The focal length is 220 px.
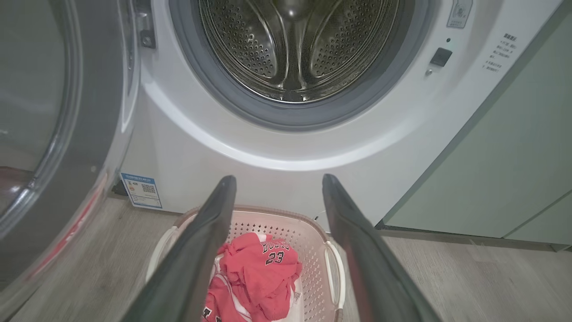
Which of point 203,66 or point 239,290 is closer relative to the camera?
point 203,66

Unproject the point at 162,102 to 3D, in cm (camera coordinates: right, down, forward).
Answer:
(-20.0, -10.8, 34.9)

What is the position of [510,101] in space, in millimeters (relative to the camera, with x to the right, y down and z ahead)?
(372, -113, 346)

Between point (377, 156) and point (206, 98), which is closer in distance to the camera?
point (206, 98)

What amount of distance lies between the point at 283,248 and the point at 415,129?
1.084 feet

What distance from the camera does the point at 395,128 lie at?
382mm

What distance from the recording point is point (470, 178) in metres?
0.47

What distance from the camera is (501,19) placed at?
25.5 cm

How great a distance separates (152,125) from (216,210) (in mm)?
362

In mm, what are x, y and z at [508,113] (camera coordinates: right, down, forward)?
(384, -96, 361)

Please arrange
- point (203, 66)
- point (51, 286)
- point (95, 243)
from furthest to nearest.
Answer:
point (95, 243) > point (51, 286) > point (203, 66)

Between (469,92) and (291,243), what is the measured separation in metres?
0.42

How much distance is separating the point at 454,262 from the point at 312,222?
0.54 meters

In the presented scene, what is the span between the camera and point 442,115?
1.144ft

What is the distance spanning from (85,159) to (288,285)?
40.5cm

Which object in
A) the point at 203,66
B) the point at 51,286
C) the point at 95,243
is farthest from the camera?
the point at 95,243

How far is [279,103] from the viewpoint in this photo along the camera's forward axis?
0.39 m

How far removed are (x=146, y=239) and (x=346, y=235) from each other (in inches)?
23.15

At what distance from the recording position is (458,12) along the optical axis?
269mm

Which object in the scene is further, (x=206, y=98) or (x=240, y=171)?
(x=240, y=171)

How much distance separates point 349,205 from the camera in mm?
80

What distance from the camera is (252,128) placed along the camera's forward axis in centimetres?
39.7

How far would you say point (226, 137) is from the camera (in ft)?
1.34
